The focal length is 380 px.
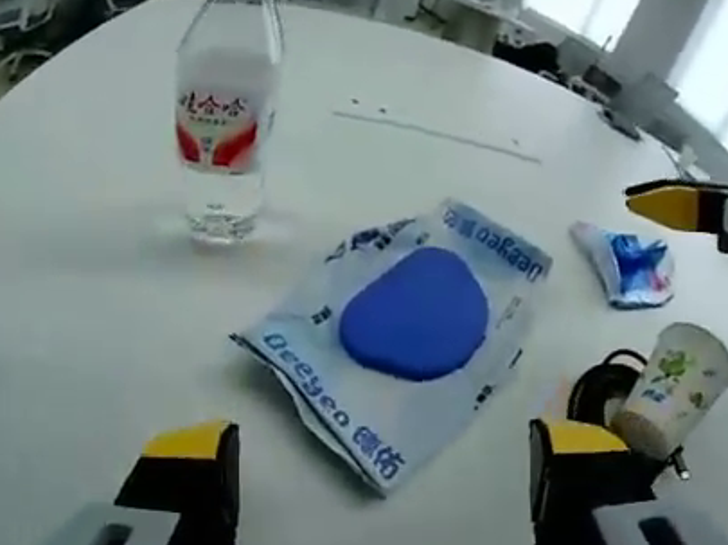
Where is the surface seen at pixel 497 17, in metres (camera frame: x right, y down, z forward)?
(1.123, -2.170, 2.562)

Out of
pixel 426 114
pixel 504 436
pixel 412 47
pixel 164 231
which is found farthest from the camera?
pixel 412 47

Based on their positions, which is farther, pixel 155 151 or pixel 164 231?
pixel 155 151

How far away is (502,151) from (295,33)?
0.423m

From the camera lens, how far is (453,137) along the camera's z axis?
42.7cm

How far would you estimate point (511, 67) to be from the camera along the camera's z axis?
868 millimetres

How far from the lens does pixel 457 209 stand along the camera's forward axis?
0.971 ft

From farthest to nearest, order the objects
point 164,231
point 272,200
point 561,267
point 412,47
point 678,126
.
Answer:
point 678,126, point 412,47, point 561,267, point 272,200, point 164,231

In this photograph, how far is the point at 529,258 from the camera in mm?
268

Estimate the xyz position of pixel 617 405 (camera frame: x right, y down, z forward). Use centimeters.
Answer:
(18.9, 10.1, 22.6)

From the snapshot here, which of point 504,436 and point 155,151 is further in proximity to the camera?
point 155,151

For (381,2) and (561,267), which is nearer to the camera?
(561,267)

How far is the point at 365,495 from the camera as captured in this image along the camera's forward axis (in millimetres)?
158

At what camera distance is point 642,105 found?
149.0 cm

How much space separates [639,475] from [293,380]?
5.46 inches

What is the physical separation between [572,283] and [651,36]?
3.009m

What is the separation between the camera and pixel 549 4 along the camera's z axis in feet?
9.593

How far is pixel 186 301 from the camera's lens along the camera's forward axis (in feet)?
0.657

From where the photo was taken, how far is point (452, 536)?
0.151 meters

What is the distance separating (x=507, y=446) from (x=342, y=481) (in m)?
0.098

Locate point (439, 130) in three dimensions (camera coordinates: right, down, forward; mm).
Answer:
(91, -171, 429)

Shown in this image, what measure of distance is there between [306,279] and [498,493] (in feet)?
0.542

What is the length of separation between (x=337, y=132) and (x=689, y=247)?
623 mm
